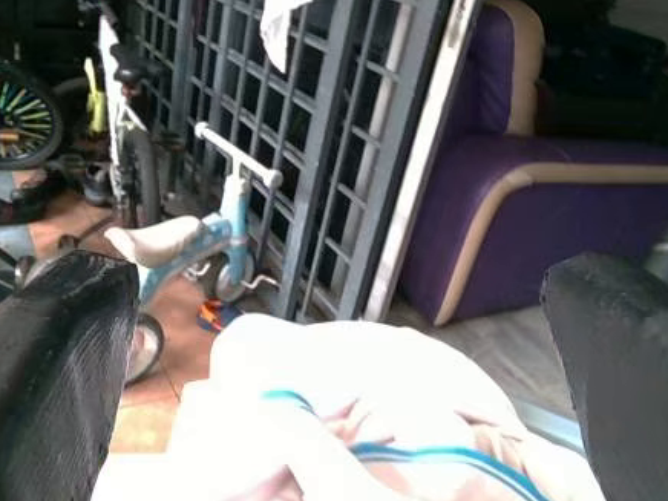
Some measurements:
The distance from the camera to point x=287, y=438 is 0.34 m.
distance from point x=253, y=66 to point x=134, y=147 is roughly 0.37 m
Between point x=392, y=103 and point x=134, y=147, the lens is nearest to point x=392, y=103.
